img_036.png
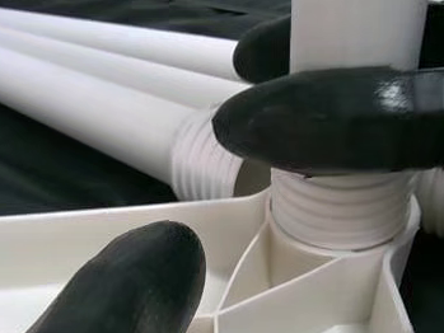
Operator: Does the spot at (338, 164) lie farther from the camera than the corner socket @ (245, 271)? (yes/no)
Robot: no
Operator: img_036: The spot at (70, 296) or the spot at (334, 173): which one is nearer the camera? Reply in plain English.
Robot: The spot at (70, 296) is closer to the camera.
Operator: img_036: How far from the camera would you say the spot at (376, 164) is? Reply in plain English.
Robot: Somewhere near 130mm.
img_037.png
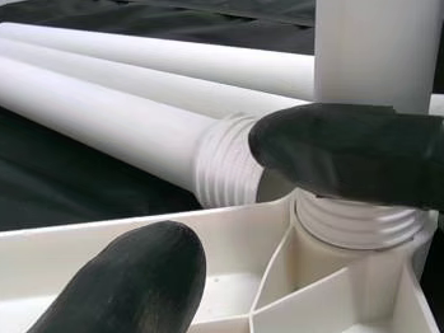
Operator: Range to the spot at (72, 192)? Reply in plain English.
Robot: I'd estimate 270mm.
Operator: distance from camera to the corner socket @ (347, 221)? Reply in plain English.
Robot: Its depth is about 165mm.
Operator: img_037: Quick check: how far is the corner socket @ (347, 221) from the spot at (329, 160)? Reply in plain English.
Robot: Somewhere around 39mm.
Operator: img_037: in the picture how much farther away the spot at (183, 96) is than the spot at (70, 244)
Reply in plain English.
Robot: It's 102mm farther away.
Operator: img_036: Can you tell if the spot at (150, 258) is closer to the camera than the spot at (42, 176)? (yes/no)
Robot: yes
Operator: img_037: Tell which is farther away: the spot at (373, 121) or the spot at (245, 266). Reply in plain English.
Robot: The farther one is the spot at (245, 266).
